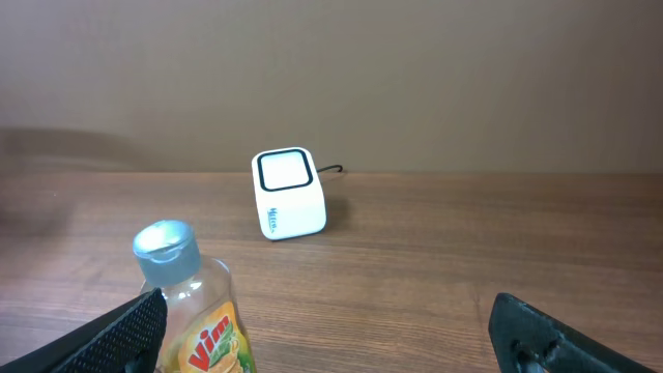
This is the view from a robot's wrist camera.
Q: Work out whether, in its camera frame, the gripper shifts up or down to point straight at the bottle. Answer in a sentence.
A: The answer is down.
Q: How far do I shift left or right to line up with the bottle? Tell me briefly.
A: Looks like 7.0 centimeters left.
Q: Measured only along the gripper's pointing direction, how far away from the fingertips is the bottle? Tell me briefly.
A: Around 6.3 centimeters to go.
